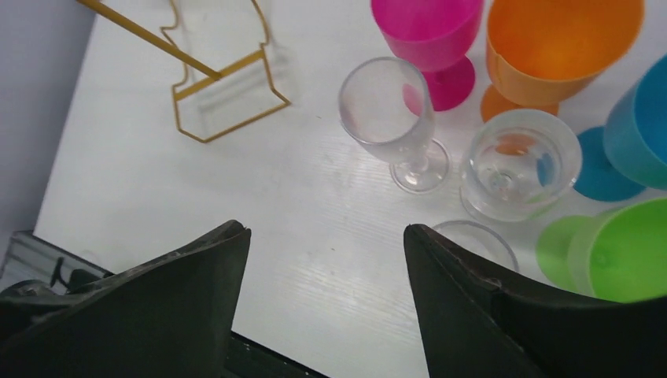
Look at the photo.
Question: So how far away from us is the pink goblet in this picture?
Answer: 0.317m

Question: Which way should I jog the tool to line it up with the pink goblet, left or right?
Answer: right

